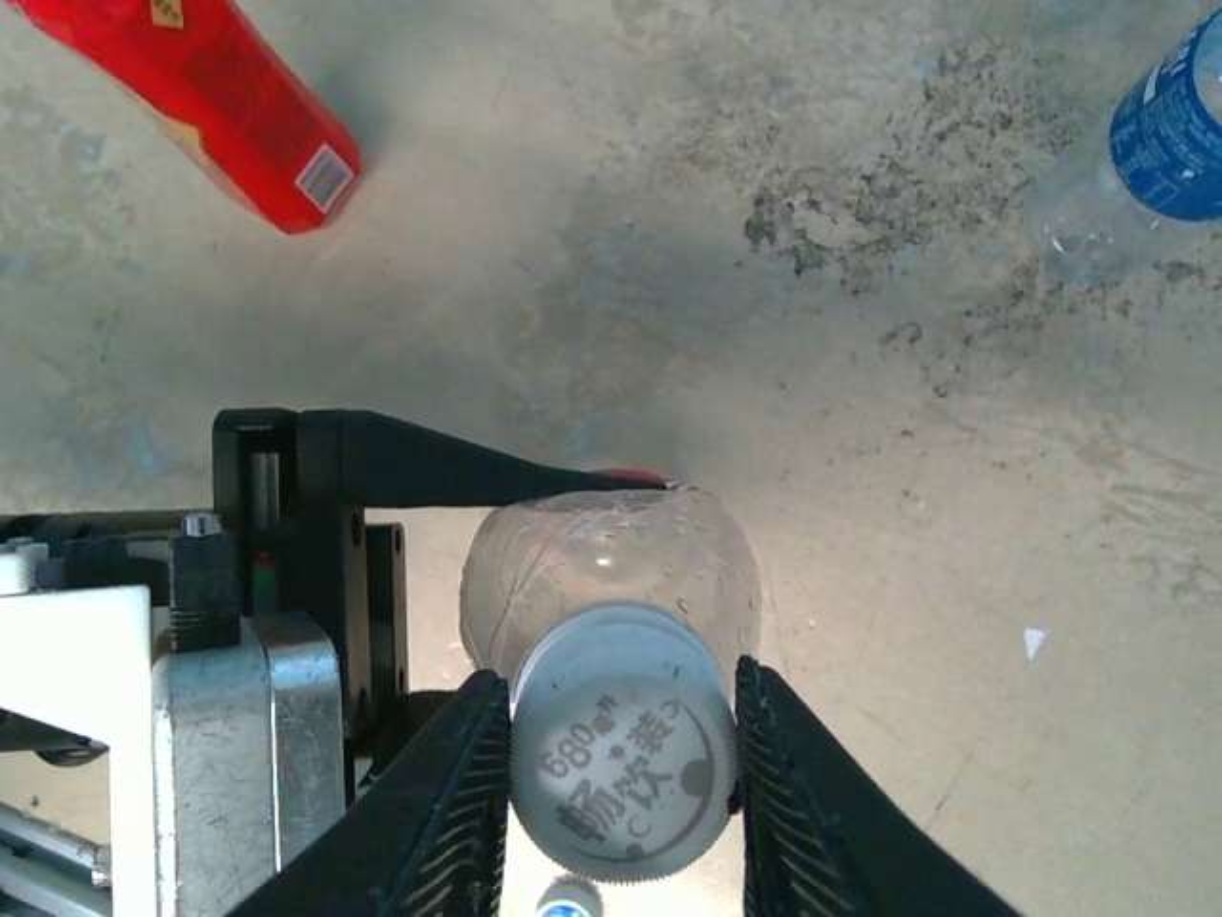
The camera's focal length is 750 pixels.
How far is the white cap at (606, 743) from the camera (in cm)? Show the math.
True size ≈ 2.9 cm
Opposite edges: (512, 743), (736, 743)
Size in pixels = 736 − 512 = 224 px
Depth = focal length × true size ÷ size in pixels = 750 × 2.9 ÷ 224 = 9.7 cm
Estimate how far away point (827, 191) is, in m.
0.373
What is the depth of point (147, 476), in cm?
37.8
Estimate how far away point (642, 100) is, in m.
0.388
